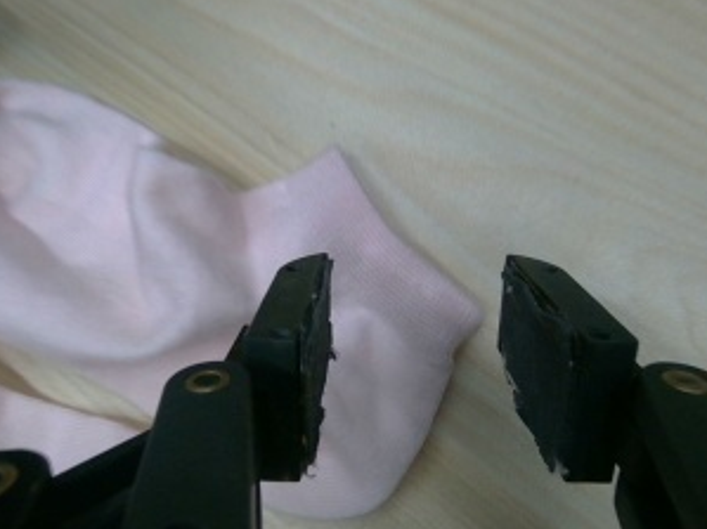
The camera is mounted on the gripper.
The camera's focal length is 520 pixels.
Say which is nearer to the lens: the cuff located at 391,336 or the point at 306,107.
The cuff located at 391,336 is nearer.

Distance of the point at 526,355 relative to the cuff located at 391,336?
My estimate is 41 mm.

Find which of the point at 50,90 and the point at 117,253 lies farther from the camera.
The farther one is the point at 50,90.

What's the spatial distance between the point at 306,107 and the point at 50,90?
About 78 mm apart.

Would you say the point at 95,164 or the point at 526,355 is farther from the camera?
The point at 95,164 is more distant.

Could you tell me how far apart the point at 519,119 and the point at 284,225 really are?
My estimate is 74 mm.

